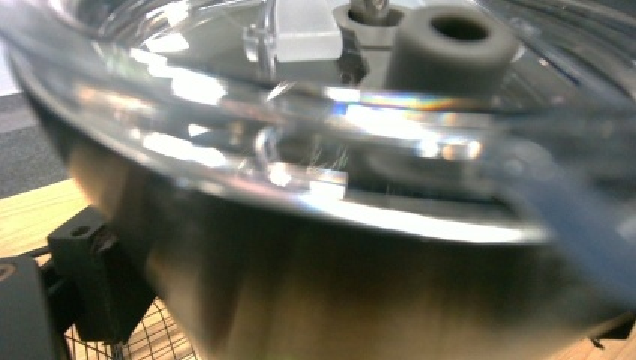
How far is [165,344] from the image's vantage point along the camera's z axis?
0.235 metres

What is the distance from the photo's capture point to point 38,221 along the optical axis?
29.9 cm

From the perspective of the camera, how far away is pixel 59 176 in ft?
3.886

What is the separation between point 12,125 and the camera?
136.8 centimetres

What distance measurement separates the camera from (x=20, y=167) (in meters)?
1.205

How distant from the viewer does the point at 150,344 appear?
0.235 metres

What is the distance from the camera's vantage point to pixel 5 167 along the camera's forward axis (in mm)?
1202

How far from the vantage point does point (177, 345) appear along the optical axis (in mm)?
234
